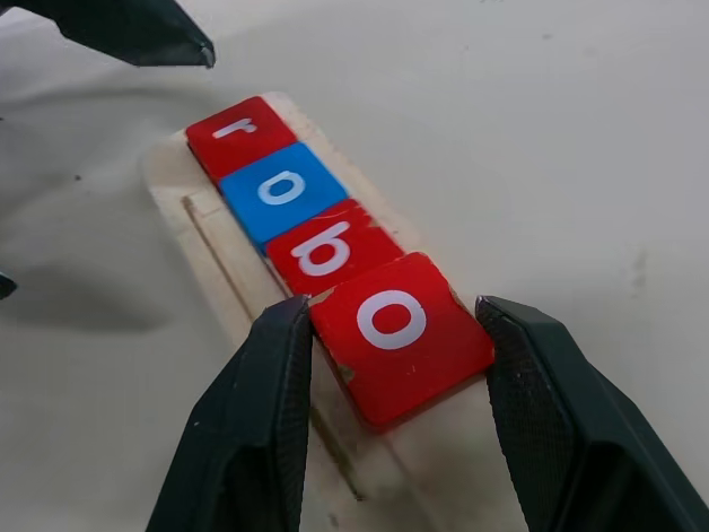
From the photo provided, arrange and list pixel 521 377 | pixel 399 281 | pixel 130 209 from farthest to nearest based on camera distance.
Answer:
pixel 130 209, pixel 399 281, pixel 521 377

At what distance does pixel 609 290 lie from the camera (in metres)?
0.12

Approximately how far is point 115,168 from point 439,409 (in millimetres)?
141

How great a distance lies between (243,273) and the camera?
5.02 inches

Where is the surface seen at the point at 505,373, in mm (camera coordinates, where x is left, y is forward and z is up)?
(-30, 89, -21)

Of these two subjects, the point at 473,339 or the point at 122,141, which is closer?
the point at 473,339

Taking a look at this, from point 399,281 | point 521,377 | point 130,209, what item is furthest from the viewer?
point 130,209

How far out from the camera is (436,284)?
10.9 centimetres

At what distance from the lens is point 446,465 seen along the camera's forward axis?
0.09 meters

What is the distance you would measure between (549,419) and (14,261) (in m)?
0.16

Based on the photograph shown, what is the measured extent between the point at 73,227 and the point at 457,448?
139 millimetres

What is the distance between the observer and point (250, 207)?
0.14 m

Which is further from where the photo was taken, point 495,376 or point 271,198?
point 271,198

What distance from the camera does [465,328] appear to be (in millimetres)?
100

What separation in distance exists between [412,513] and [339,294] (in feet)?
0.17

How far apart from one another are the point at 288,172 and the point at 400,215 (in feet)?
0.13

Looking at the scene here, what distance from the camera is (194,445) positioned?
6.2cm

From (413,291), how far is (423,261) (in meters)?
0.01

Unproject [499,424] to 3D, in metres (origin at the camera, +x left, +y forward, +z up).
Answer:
(-0.030, 0.091, -0.032)

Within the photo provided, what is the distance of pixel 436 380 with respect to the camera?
0.10 m

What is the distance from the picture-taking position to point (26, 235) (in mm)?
149

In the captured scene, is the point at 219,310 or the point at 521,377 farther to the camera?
the point at 219,310

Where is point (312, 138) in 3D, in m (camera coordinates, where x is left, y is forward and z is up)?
(0.015, 0.154, 0.044)
